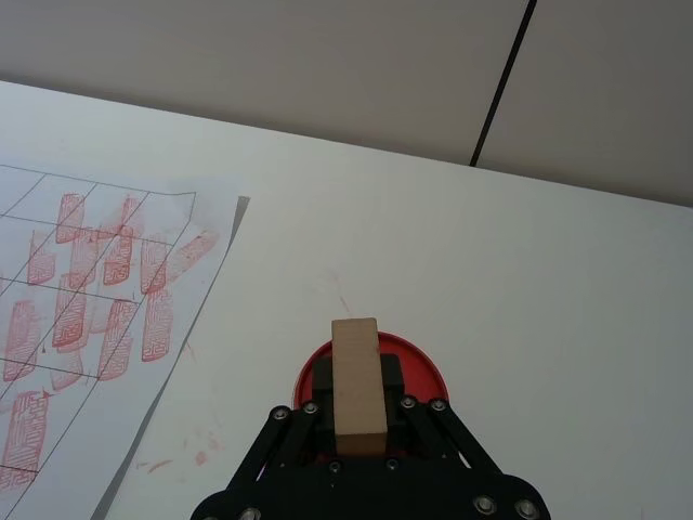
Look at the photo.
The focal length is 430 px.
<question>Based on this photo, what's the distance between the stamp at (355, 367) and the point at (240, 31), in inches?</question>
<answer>9.6</answer>
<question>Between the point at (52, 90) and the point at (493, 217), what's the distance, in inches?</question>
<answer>13.7</answer>
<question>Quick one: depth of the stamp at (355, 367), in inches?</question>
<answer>5.9</answer>
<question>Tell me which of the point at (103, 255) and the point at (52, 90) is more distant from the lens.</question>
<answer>point at (52, 90)</answer>
